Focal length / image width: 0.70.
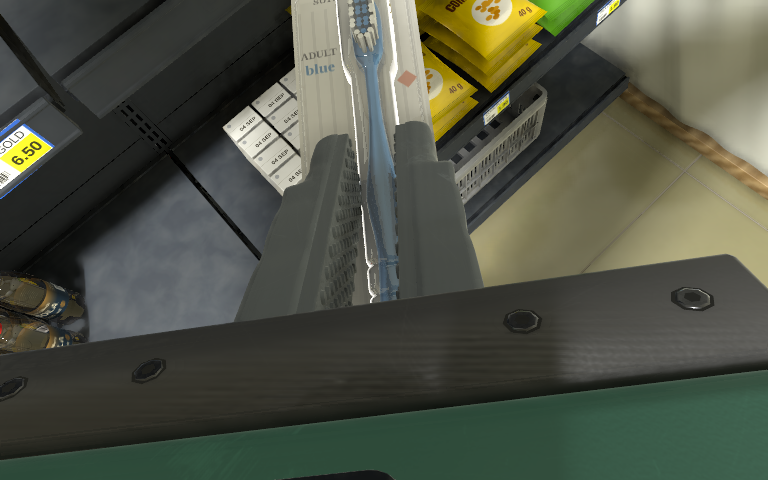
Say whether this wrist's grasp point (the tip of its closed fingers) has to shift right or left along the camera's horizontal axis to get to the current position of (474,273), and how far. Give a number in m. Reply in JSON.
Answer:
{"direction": "right", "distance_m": 0.018}

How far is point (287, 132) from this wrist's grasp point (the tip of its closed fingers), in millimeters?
666

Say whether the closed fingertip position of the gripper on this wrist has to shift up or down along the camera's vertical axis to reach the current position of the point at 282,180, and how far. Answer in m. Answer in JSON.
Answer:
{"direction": "up", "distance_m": 0.060}

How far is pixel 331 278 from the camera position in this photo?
0.12 metres

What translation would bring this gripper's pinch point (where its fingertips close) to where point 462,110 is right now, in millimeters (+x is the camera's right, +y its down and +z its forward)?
(130, -185, 702)

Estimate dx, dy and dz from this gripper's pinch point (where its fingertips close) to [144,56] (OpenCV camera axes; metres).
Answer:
(-0.174, -0.108, 0.214)

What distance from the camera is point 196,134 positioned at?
974 millimetres

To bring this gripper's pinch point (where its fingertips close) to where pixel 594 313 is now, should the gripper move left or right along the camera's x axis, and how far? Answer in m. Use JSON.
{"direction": "right", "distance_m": 0.028}

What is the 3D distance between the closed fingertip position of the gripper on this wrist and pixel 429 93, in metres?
0.69

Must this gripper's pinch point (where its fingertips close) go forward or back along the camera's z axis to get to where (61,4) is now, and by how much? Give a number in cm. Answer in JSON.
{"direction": "forward", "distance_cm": 21.8}

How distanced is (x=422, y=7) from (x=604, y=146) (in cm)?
70.3

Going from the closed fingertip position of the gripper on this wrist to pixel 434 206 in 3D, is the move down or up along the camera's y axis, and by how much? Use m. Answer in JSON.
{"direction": "down", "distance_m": 0.019}

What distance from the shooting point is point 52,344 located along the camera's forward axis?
30.73 inches

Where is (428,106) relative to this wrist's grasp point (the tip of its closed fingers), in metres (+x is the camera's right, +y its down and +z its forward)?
(0.018, -0.023, 0.016)

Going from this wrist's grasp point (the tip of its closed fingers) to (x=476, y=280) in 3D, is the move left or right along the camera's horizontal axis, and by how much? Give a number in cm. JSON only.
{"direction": "right", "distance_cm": 1.8}

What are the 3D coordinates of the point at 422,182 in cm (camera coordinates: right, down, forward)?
(1.0, -1.4, 13.4)

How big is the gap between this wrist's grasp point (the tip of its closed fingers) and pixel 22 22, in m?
0.37

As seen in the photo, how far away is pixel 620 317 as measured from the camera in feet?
0.22

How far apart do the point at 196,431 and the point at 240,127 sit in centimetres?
82.1

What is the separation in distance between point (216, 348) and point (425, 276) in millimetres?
40
